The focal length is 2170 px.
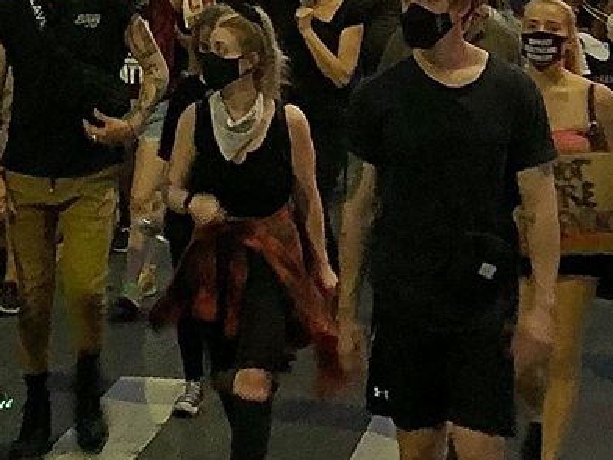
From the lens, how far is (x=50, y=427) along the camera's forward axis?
9043 millimetres

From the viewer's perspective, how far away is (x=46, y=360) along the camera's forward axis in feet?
28.3

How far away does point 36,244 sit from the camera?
28.0 ft

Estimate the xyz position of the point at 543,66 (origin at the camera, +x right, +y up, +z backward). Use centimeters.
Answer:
(89, 62, -837)

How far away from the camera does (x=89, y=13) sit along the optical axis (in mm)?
8604

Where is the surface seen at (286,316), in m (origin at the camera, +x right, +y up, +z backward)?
(-0.07, -0.30, -7.60)

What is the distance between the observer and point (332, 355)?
7.49 m

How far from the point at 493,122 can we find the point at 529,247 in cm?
41

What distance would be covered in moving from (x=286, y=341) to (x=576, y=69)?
6.73 ft

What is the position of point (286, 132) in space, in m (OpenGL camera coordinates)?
(-0.07, 0.35, -7.83)

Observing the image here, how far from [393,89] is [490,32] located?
3.87 metres

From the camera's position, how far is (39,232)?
855 cm

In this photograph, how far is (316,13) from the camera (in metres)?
12.4

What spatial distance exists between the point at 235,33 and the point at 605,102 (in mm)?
1541

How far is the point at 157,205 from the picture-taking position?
1135cm

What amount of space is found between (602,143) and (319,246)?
1.24m

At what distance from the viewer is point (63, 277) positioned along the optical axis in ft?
28.2
